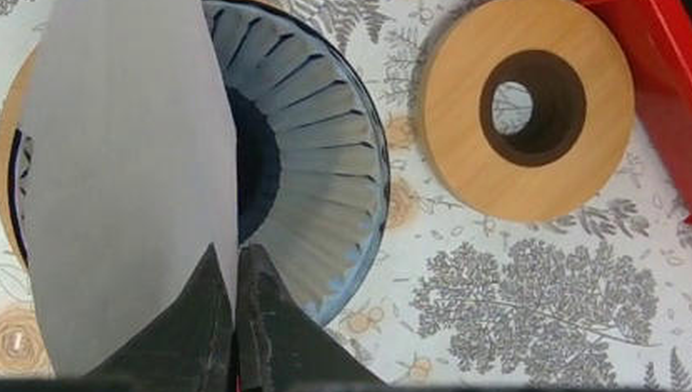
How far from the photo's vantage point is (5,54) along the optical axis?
0.33m

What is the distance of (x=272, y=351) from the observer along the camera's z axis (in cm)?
8.7

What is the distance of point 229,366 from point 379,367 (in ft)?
1.10

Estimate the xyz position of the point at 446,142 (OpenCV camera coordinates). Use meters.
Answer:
(0.049, -0.028, 0.380)

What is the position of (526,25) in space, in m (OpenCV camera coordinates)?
(0.091, -0.088, 0.386)

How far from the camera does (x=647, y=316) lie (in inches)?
18.16

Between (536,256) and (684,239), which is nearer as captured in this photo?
(536,256)

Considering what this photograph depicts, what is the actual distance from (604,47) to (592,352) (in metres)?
0.18

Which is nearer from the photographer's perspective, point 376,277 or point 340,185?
point 340,185

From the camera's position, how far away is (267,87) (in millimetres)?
207

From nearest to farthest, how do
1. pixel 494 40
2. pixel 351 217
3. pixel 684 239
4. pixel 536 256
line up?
1. pixel 351 217
2. pixel 494 40
3. pixel 536 256
4. pixel 684 239

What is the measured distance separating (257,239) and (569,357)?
0.922ft

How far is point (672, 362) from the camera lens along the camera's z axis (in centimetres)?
47.1

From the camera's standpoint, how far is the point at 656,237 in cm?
45.6

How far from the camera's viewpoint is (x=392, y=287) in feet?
1.34

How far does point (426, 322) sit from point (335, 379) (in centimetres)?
34.4

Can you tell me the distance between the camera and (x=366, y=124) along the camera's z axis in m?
0.19

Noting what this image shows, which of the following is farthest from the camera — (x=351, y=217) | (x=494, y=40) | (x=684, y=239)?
(x=684, y=239)

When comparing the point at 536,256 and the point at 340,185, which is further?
the point at 536,256

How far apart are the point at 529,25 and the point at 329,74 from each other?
9.00 inches

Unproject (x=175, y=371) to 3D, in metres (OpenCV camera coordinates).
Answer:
(-0.019, 0.019, 0.079)

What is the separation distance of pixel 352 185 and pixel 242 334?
0.352 feet

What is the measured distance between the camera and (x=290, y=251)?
22.0 centimetres
